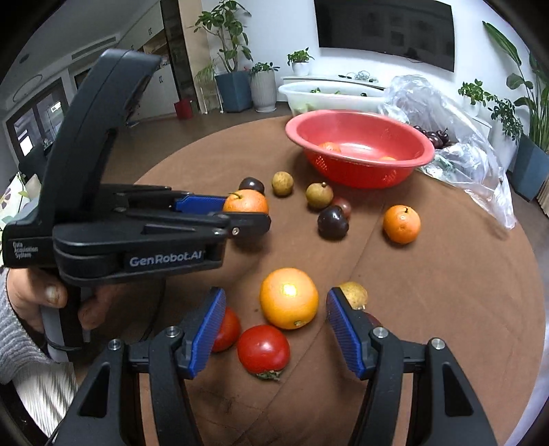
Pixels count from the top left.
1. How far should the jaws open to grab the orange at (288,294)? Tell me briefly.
3.6 cm
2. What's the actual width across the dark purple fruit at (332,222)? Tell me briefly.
2.6 cm, roughly.
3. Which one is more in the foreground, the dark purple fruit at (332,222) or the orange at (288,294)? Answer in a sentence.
Pretty sure it's the orange.
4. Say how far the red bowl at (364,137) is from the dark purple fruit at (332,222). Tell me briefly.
Looks like 21.2 cm.
